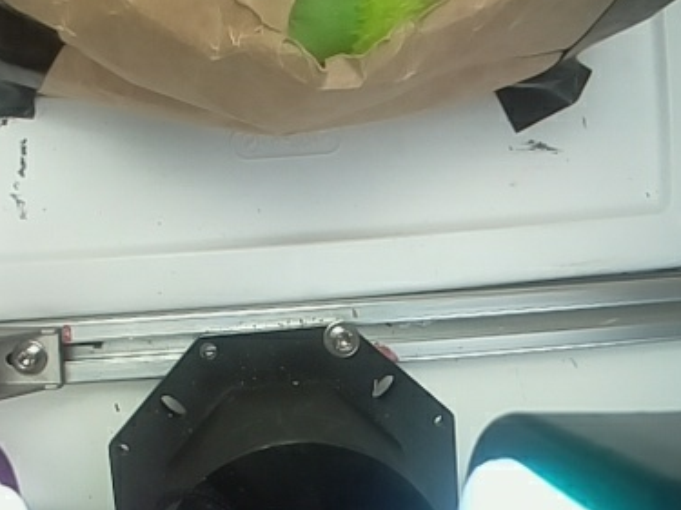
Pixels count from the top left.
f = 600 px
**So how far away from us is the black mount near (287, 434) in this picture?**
Approximately 21.1 cm

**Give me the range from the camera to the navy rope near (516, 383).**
No navy rope visible

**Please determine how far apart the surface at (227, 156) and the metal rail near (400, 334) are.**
Approximately 11.8 cm

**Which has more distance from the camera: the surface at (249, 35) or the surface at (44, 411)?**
The surface at (44, 411)

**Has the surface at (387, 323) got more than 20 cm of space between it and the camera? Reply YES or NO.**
YES

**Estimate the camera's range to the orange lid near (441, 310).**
Orange lid not found

